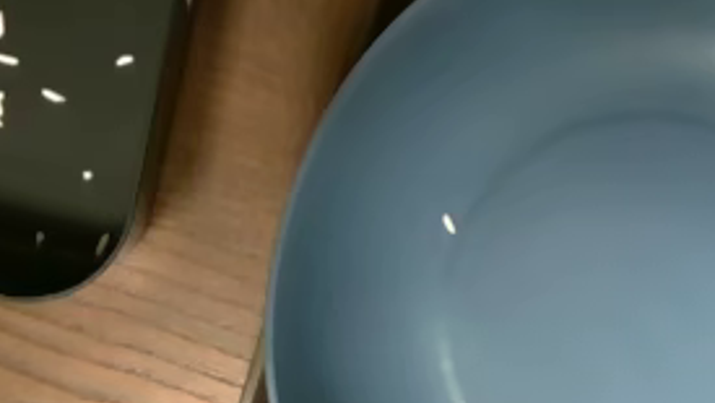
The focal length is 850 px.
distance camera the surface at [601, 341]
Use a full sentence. The surface at [601, 341] has a depth from the camera of 23.4 centimetres.
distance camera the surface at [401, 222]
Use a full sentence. The surface at [401, 222] has a depth from the camera of 22.8 centimetres.
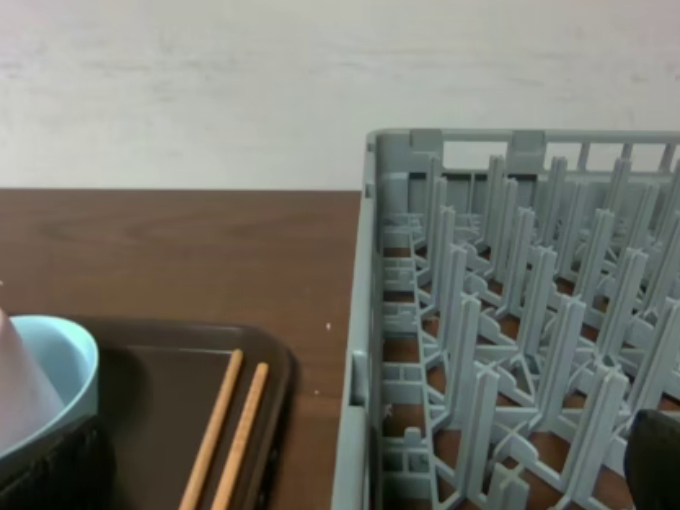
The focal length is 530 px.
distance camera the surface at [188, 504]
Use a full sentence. The surface at [188, 504] has a depth from the camera of 26.4 centimetres.
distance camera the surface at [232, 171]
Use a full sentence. The surface at [232, 171] has a depth from the camera of 61.3 centimetres.
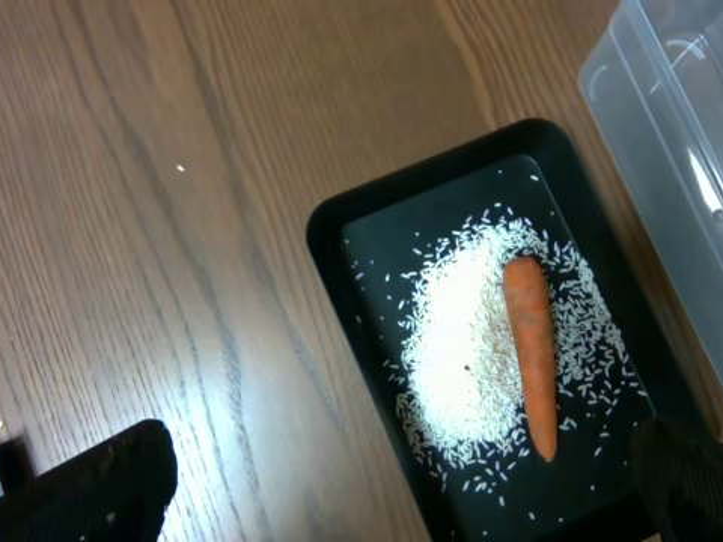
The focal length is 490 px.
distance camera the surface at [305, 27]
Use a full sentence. The surface at [305, 27] has a depth from the camera of 37.7 centimetres.
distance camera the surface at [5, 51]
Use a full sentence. The surface at [5, 51] has a depth from the camera of 38.4 centimetres.
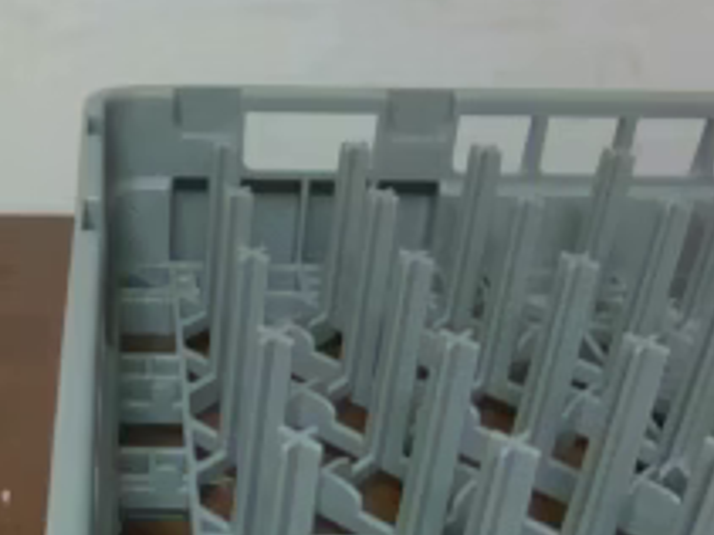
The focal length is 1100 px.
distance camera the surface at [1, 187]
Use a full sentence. The surface at [1, 187] has a depth from the camera of 58.3 centimetres.
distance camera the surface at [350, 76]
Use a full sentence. The surface at [350, 76] has a depth from the camera of 59.6 centimetres.
